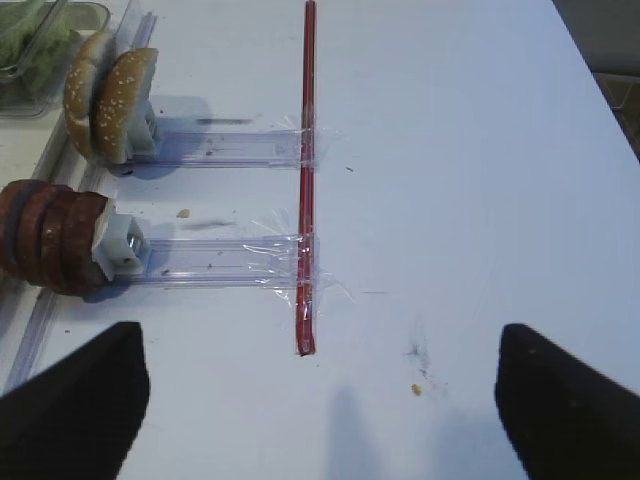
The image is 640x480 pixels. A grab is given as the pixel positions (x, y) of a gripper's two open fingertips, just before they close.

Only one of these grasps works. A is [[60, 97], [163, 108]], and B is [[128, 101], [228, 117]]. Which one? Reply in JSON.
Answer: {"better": "A", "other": "finger_hits_object"}

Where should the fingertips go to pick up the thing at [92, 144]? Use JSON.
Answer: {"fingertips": [[53, 105], [170, 84]]}

